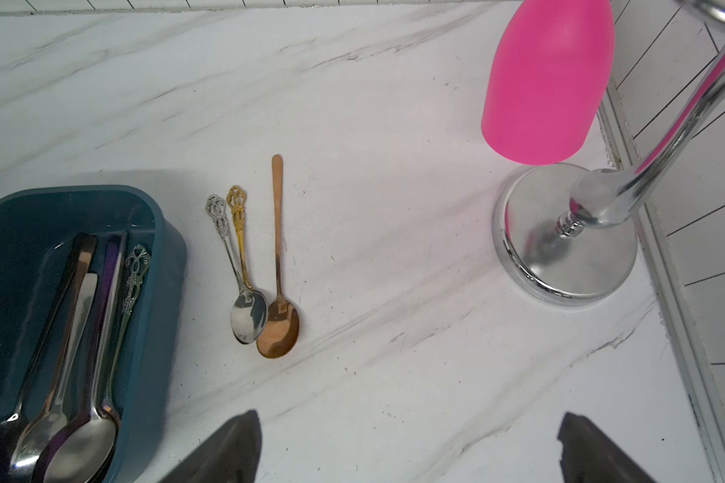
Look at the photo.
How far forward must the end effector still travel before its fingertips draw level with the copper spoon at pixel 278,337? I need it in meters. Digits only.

0.171

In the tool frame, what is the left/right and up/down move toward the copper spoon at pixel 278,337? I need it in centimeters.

left 11.8, then down 12.0

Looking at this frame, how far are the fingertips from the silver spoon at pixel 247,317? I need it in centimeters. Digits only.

26.5

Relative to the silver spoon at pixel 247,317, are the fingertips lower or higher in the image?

lower

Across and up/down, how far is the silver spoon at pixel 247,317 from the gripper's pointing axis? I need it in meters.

left 0.150, then down 0.112

